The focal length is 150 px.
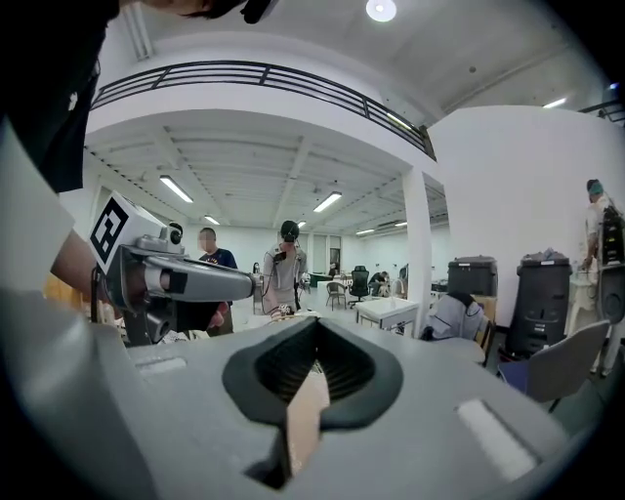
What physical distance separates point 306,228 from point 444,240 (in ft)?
15.558

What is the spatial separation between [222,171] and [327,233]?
3.992 m

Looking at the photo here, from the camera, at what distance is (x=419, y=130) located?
236.6 cm

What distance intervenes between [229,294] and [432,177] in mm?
2869

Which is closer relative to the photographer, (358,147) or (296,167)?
(358,147)

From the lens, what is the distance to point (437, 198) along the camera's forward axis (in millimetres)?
2994

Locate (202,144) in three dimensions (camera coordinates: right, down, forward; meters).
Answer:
(-1.609, -1.420, 1.501)

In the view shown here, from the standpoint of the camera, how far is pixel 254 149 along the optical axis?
1826mm

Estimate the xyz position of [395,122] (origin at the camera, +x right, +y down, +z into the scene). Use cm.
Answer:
(141.6, -224.5, 203.3)

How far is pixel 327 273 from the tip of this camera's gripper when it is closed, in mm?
5478

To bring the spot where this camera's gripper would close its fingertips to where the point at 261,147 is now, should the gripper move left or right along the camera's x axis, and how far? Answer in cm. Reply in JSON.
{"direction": "left", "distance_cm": 79.6}

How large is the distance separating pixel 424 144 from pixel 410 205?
1894 millimetres

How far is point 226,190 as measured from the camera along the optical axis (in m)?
2.982

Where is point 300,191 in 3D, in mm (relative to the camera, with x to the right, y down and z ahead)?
(-396, -1232, 3259)

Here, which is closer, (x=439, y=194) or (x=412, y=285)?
(x=412, y=285)

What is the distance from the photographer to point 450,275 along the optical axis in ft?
4.554

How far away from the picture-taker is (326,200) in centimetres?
296.7

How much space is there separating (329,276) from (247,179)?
13.299 ft

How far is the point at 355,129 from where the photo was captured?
1395 mm

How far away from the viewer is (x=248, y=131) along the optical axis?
4.806 feet

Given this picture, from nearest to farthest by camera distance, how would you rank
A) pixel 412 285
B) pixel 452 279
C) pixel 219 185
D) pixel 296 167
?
pixel 452 279 → pixel 412 285 → pixel 296 167 → pixel 219 185

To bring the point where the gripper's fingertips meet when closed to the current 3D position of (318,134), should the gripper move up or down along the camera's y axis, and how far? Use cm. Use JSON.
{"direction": "up", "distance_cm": 123.6}

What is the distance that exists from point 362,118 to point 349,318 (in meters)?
3.709

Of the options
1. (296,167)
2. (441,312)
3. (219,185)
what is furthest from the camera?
(219,185)

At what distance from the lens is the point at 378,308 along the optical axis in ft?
5.128

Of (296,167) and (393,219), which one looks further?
(393,219)

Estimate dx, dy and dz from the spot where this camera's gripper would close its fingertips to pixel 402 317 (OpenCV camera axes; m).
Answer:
(1.011, 0.803, 1.380)
